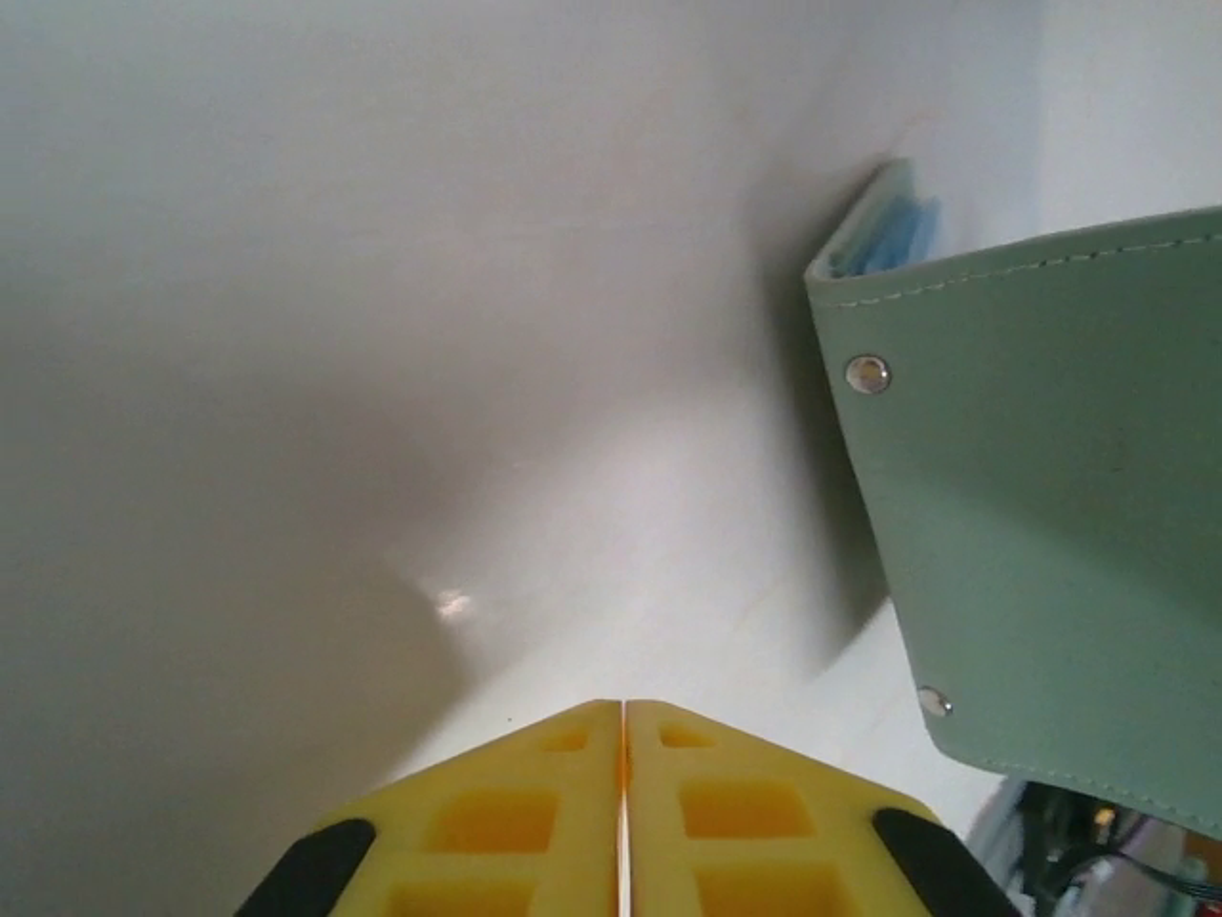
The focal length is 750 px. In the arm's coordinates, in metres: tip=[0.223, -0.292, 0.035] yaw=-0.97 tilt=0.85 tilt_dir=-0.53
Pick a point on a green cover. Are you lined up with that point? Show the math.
Green cover: pixel (1037, 453)
Spot straight below the gripper: (523, 689)
Gap right in the picture: about 0.063 m
Gap up in the picture: about 0.032 m
Picture right, in the arm's axes = (cos(yaw), sin(yaw)) = (cos(-0.97), sin(-0.97)) = (0.565, -0.825)
Picture up, in the arm's axes = (-sin(yaw), cos(yaw)) = (0.825, 0.565)
Move = gap right * picture right + gap up * picture up = 0.063 * (0.565, -0.825) + 0.032 * (0.825, 0.565) = (0.062, -0.034) m
New position = tip + move = (0.223, -0.292) + (0.062, -0.034) = (0.285, -0.326) m
Distance to move = sqrt(0.062^2 + (-0.034)^2) = 0.071 m
Lined up (within 0.02 m)? 0.071 >= 0.02, so no
